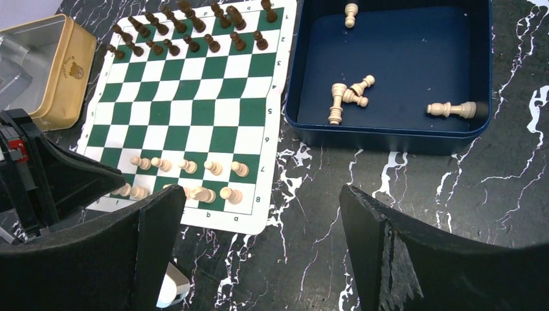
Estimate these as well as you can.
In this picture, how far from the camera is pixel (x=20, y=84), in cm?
52.8 cm
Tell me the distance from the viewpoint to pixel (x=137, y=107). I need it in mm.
428 mm
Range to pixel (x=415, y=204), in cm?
28.4 cm
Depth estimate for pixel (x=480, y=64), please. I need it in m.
0.268 m
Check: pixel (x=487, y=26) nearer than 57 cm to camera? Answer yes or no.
yes
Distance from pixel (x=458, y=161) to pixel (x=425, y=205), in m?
0.056 m
